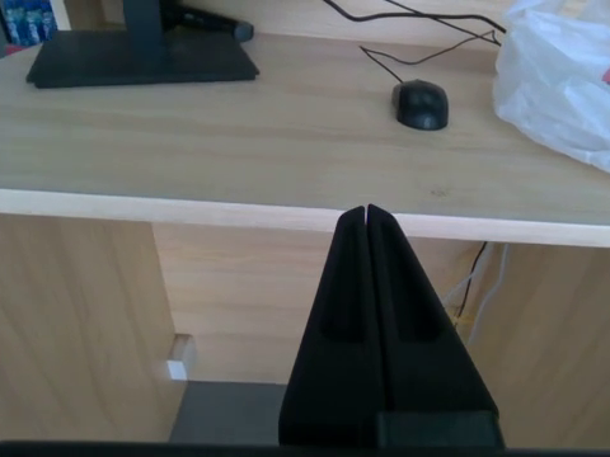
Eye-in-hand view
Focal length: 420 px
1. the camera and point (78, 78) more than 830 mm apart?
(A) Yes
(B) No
(B)
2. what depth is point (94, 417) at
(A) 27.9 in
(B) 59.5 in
(A)
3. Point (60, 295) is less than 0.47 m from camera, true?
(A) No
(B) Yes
(A)
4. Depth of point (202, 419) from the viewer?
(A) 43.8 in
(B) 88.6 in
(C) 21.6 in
(A)
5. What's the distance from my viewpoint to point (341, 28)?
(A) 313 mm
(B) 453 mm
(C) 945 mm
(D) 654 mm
(D)
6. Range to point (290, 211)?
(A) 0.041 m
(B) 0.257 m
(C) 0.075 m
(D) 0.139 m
(B)
